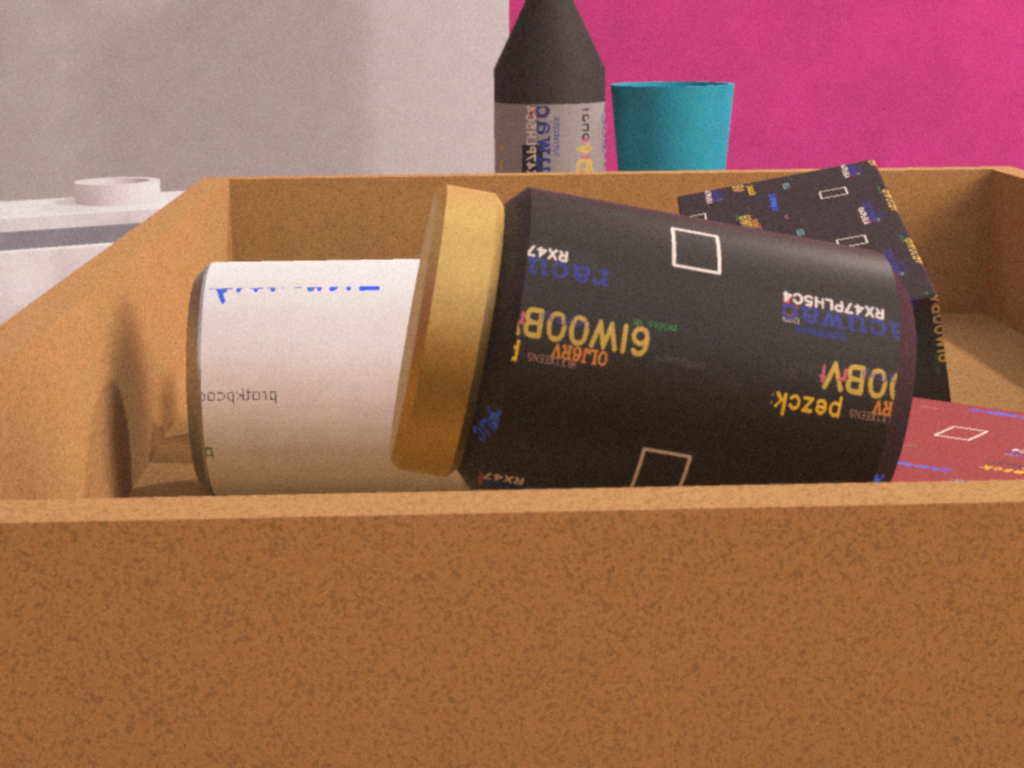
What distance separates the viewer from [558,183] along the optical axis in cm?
86.0

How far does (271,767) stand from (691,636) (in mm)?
73

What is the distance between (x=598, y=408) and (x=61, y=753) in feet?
0.432

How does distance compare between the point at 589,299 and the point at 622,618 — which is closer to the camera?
the point at 622,618

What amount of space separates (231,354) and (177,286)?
0.538ft

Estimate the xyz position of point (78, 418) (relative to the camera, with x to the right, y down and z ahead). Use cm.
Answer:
(-12.0, 1.0, 49.0)

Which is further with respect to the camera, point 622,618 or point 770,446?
point 770,446

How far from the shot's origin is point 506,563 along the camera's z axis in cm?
28.5

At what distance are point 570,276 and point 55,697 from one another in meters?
0.138

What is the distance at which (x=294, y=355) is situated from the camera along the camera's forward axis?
52.4cm

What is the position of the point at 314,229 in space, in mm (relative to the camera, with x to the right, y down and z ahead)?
(-96, -75, 859)

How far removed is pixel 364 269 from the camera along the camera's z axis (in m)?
0.545

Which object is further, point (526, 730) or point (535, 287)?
point (535, 287)

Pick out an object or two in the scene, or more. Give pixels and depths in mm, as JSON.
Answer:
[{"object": "jar", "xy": [646, 351], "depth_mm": 365}]

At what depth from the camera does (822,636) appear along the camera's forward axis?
29.0 centimetres

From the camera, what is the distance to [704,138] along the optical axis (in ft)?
3.083

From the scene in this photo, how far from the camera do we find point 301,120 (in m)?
4.032

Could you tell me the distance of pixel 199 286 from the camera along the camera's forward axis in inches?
21.15
